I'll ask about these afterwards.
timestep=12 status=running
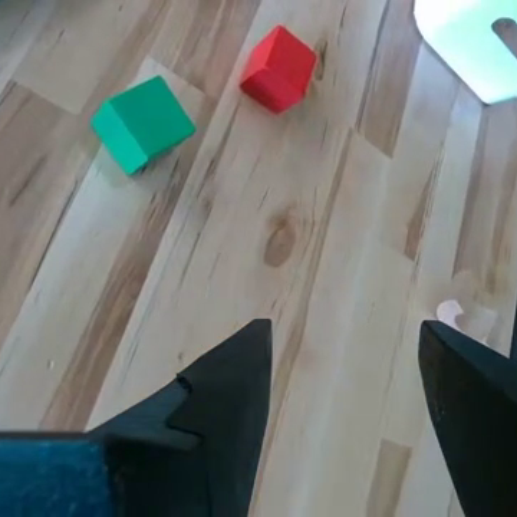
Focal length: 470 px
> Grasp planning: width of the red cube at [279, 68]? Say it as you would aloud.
four centimetres
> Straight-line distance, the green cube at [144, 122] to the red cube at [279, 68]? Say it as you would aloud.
nine centimetres
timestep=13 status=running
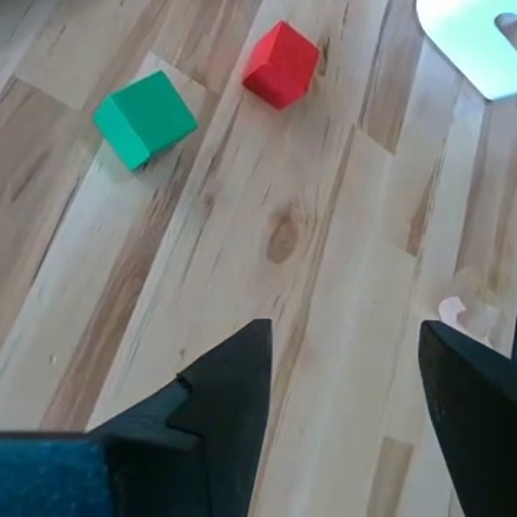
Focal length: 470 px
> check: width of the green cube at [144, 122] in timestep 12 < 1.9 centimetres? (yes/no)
no
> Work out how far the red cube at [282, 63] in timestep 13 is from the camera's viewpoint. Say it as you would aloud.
twenty-six centimetres
